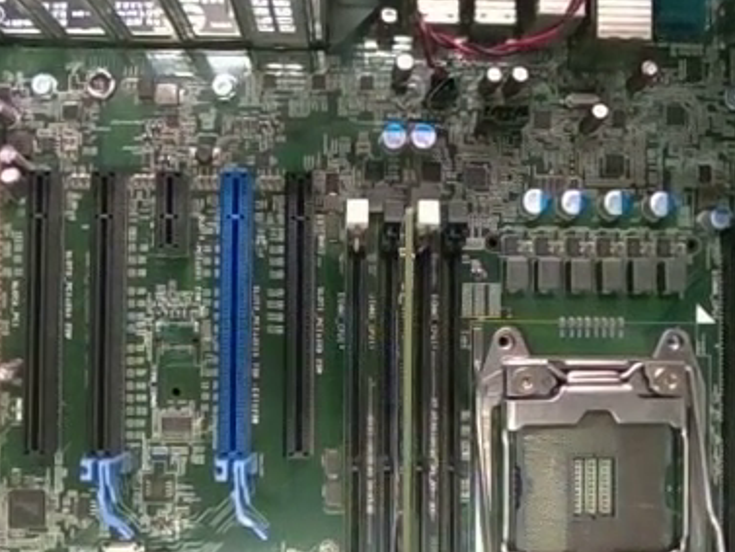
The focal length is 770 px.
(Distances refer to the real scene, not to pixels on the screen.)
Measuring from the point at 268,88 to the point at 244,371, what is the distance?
0.305ft

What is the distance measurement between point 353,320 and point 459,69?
0.297 feet

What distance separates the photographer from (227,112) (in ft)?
0.836

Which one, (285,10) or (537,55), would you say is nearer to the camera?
(285,10)

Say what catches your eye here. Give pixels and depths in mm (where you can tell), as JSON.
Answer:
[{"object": "ram", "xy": [408, 426]}, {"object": "mobo", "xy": [174, 233], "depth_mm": 247}, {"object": "CPU socket", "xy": [597, 482], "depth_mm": 246}]

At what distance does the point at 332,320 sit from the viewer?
0.250 m

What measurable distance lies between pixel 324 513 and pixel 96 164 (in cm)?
13.6

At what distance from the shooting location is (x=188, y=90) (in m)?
0.255

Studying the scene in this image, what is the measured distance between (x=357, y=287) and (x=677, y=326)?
0.107m

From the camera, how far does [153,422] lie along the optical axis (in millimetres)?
245

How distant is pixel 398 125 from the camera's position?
0.810 feet

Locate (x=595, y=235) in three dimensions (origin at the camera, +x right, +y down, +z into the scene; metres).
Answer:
(0.075, -0.013, 0.255)

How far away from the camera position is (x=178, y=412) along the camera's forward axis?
24.6 centimetres

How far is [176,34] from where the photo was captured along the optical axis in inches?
9.75

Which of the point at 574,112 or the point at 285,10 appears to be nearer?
the point at 285,10

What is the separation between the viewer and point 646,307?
0.254m

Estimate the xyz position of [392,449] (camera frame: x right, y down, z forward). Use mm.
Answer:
(8, 56, 246)
